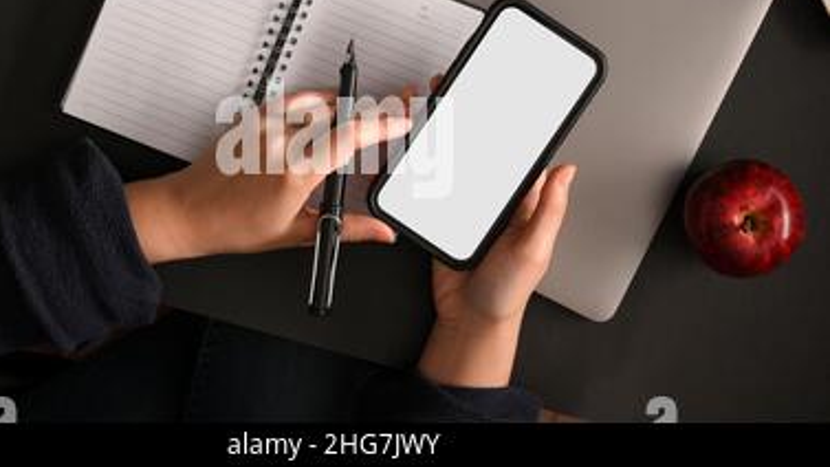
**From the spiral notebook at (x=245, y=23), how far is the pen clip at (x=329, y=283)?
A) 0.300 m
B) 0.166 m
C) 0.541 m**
B)

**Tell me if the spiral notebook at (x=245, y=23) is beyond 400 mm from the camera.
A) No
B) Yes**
B)

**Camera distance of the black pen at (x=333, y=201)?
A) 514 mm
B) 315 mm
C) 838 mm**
C)

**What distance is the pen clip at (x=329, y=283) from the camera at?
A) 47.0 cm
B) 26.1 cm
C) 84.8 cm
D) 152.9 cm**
C)

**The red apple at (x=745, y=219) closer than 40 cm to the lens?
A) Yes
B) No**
B)

